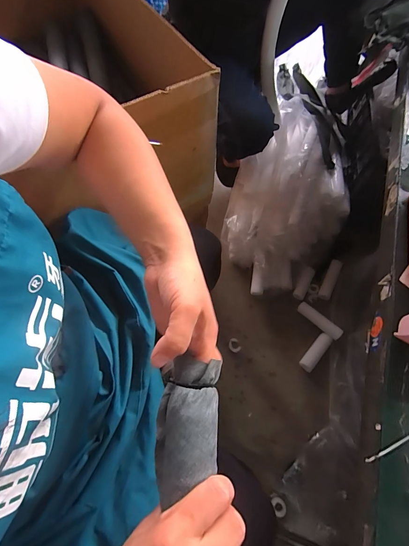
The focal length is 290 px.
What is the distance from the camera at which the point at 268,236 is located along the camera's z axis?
1.005 m

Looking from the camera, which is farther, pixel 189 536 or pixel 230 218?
pixel 230 218

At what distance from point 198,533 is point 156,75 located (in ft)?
2.516

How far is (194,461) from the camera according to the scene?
227 mm

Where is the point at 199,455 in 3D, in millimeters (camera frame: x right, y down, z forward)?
(-4, 136, 229)

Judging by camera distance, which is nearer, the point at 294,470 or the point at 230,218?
the point at 294,470

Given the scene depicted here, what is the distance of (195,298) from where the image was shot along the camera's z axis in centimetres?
23.9

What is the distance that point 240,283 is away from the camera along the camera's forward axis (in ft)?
3.586

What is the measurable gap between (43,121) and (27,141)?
2.8 cm

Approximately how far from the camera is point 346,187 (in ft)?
3.403

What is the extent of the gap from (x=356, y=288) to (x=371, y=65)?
675mm

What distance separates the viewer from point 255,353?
1.035 meters

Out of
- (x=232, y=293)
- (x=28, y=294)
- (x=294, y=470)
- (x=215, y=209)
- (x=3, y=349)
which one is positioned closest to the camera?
(x=3, y=349)

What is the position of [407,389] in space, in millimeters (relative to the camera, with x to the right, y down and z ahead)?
(225, 127, 332)

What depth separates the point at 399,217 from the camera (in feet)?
1.386

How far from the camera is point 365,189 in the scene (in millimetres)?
1032

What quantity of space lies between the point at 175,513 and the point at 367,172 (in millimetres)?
1092

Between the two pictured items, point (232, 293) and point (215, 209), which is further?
point (215, 209)

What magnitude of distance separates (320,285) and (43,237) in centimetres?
105.4

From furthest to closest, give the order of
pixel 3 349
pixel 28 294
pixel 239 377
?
pixel 239 377 > pixel 28 294 > pixel 3 349

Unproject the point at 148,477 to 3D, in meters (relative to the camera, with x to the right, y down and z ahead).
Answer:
(-0.071, 0.259, 0.390)

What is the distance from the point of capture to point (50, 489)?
32.5cm

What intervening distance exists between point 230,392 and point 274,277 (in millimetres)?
429
